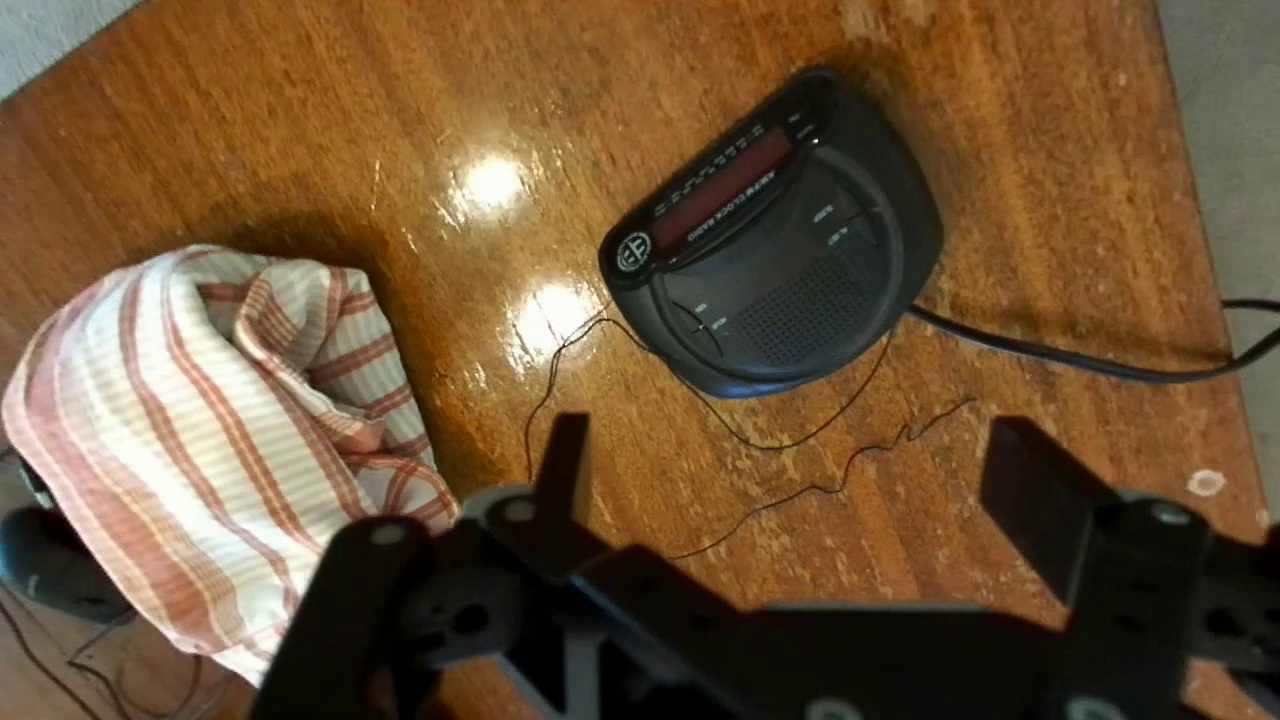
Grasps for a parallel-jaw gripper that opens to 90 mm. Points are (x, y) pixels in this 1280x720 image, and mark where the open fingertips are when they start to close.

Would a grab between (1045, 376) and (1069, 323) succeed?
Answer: Yes

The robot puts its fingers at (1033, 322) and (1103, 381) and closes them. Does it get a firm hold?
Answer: No

